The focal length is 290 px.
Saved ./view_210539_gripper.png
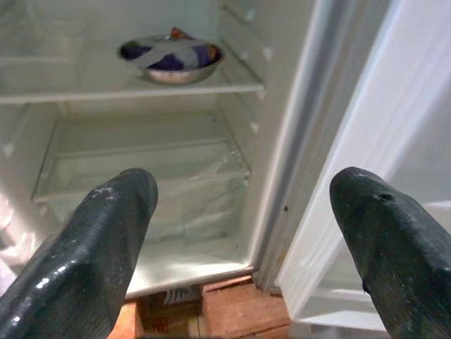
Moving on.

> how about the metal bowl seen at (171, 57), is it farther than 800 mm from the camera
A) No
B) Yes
A) No
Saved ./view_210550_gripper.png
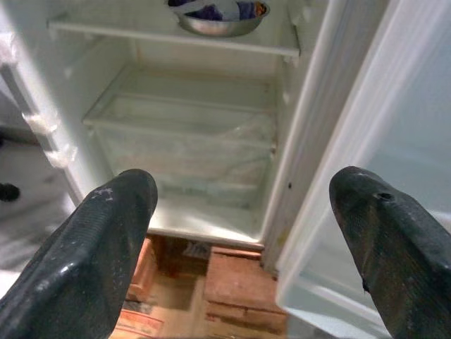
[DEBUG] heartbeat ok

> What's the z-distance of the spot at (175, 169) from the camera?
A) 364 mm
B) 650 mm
B) 650 mm
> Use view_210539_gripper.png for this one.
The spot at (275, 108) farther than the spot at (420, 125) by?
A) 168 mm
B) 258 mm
A) 168 mm
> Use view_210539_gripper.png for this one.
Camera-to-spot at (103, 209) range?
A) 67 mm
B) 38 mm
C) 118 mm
A) 67 mm
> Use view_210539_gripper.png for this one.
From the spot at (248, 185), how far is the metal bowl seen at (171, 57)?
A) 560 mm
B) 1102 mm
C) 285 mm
C) 285 mm
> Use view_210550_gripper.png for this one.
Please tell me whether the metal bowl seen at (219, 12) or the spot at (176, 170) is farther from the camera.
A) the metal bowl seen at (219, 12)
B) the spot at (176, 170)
B) the spot at (176, 170)
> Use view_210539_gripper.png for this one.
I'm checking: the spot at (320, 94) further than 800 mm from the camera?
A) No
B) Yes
A) No
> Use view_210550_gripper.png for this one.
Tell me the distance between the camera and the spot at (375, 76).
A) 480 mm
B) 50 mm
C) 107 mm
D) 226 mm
D) 226 mm
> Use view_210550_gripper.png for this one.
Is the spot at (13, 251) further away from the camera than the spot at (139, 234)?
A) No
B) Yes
B) Yes
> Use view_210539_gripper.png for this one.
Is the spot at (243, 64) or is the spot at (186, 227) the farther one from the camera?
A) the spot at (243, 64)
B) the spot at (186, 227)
B) the spot at (186, 227)
